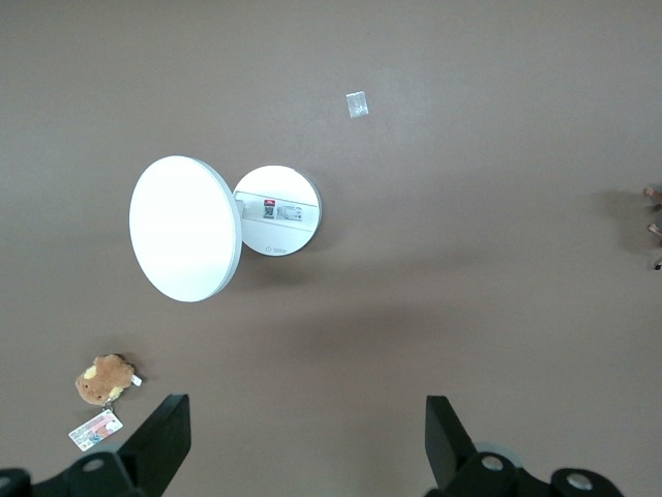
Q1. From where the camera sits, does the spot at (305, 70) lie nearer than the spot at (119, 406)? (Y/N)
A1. Y.

